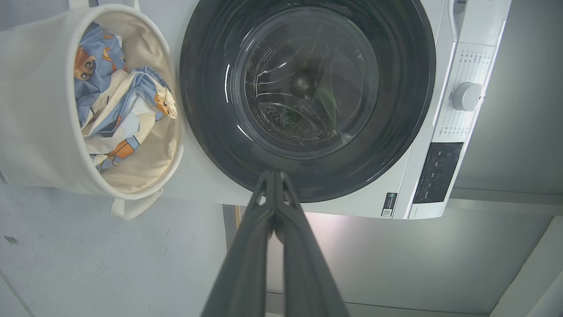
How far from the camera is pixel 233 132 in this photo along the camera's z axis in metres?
0.48

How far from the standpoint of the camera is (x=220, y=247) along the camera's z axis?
139.8cm

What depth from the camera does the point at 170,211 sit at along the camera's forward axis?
0.83 meters

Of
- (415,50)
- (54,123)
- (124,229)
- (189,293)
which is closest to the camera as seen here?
(54,123)

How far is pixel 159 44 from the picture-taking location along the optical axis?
0.42 m

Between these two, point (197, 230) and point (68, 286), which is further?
point (197, 230)

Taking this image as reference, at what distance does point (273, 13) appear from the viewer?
41.9 centimetres

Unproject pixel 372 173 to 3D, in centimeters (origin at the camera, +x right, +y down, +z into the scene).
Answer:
(19.2, 4.4, 45.3)

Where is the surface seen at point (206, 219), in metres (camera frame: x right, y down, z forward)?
(-0.406, 0.362, 1.162)

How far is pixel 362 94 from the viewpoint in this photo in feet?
1.43

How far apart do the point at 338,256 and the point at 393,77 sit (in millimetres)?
1745

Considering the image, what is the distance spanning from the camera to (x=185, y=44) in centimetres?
40.8

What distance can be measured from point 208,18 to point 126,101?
0.688 ft

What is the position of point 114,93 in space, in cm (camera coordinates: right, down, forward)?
(-24.9, -8.9, 30.9)

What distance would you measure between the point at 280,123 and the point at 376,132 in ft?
0.68

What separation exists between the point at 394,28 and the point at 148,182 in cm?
53.0

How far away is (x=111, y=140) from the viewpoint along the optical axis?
315 millimetres

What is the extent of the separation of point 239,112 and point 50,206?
429 millimetres

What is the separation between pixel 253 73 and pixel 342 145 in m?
0.25

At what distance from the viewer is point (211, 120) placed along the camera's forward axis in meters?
0.46

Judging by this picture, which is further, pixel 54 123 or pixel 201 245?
pixel 201 245

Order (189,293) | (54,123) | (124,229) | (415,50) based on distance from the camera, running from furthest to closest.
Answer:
(189,293), (124,229), (415,50), (54,123)

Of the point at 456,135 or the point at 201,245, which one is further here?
the point at 201,245
